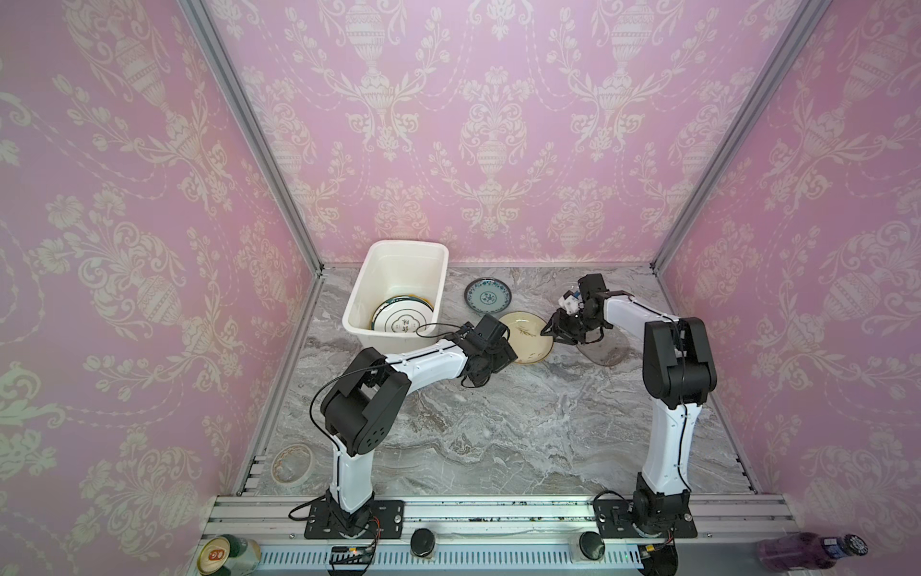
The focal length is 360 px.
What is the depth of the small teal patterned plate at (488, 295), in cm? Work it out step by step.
Endpoints: (464, 295), (511, 295)
Physical span ≈ 15.1 cm
Apparent span = 511 - 464 = 47 px
Distance from the camera = focal length · physical span / apparent span = 360 · 15.1 / 47 = 115.7 cm
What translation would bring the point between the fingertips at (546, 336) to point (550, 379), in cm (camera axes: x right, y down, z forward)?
0.1, 11.2, -5.2
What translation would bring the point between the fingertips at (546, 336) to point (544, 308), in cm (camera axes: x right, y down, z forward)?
1.5, -7.6, 10.0
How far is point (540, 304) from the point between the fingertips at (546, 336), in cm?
14.1
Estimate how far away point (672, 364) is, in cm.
57.2
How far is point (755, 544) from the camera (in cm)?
72.2
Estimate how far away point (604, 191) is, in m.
1.050
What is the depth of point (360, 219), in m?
1.125
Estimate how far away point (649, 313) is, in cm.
65.3
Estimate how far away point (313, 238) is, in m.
1.195
